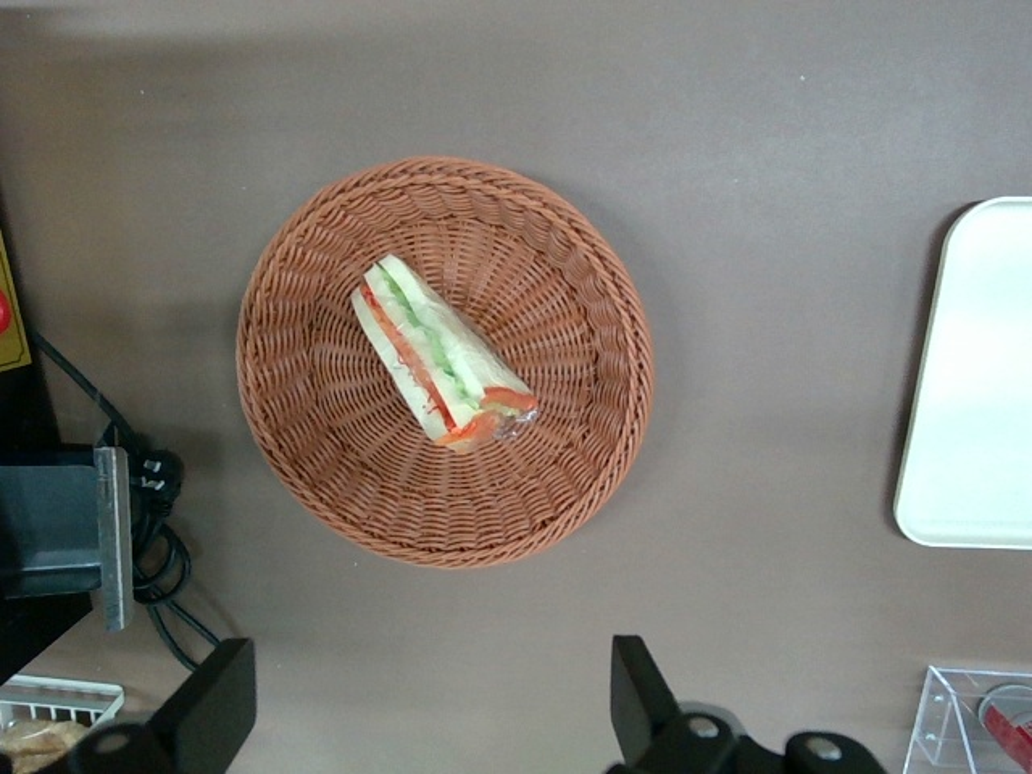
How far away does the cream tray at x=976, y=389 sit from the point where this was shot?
46.4 centimeters
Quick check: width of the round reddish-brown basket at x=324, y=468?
28.9 centimeters
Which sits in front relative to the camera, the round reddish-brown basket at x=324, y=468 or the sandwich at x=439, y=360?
the sandwich
